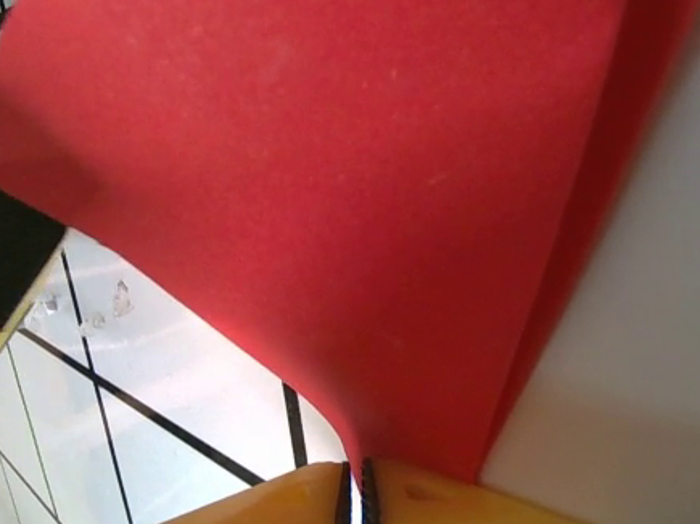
The distance from the red sheet near (x=362, y=155) to pixel (x=370, y=304) is 2 centimetres.
Pixel (x=509, y=341) lies at roughly 7 centimetres from the camera.
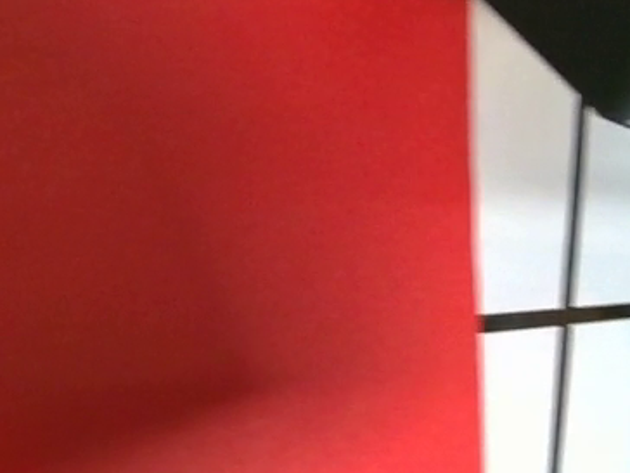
The distance from pixel (x=319, y=369) to the long red strip near (x=201, y=198) is 4 centimetres.
The long red strip near (x=201, y=198) lies at roughly 11 centimetres from the camera.
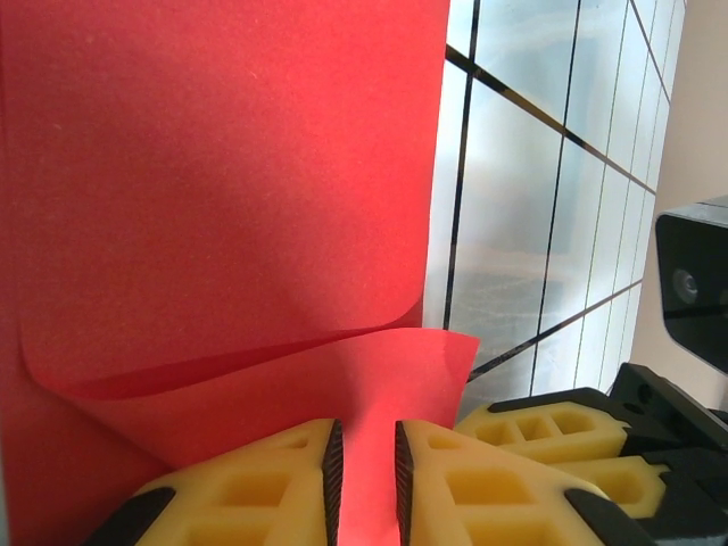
The distance from the paper near (x=229, y=171) to pixel (x=322, y=286) is 3 centimetres.
The paper near (x=229, y=171) lies at roughly 7 centimetres from the camera.
